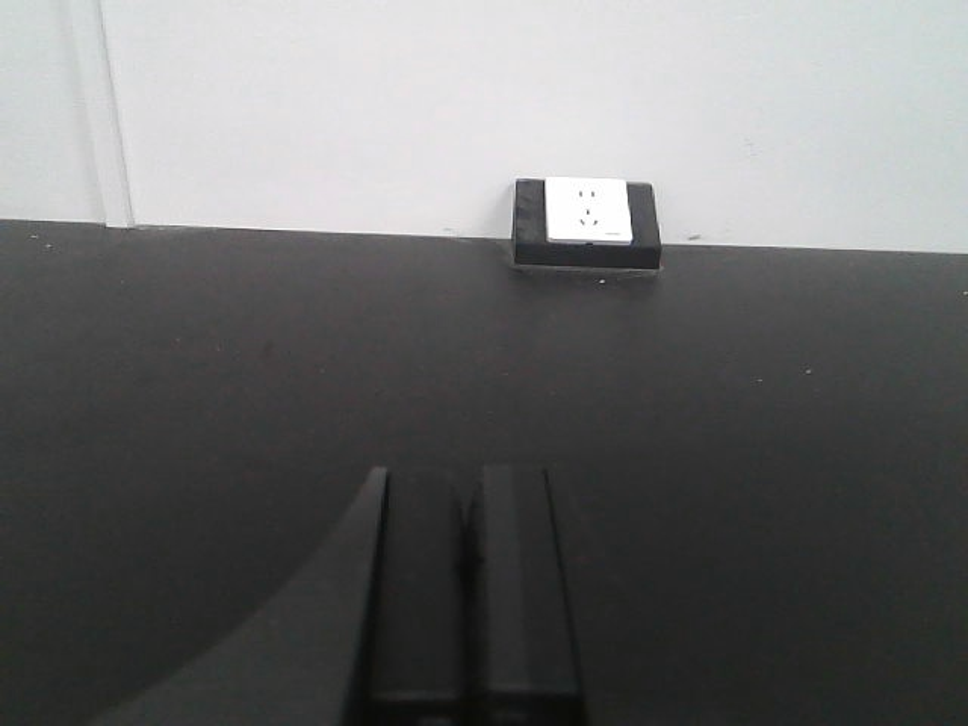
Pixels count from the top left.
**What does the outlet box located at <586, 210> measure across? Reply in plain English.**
Probably around 8.4 centimeters.

